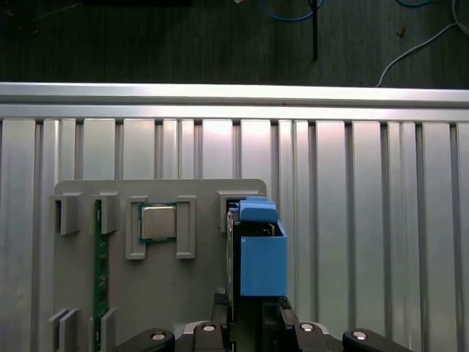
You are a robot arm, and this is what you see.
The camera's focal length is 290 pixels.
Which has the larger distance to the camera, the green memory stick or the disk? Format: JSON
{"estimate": "green memory stick"}
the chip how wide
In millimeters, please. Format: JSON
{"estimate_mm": 32}
